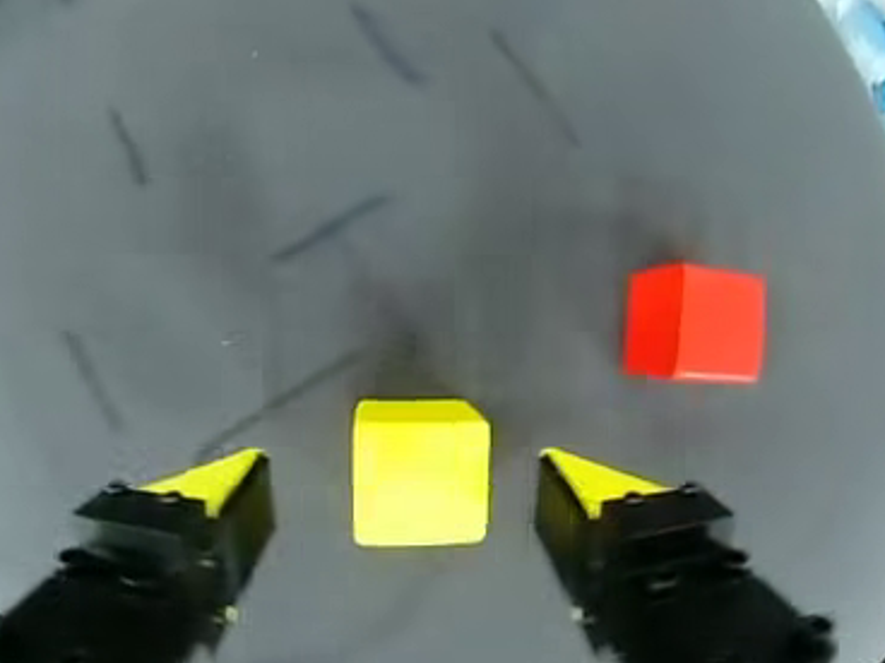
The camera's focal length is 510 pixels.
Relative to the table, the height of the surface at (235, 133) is 0.0 cm.
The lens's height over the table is 13.9 cm.
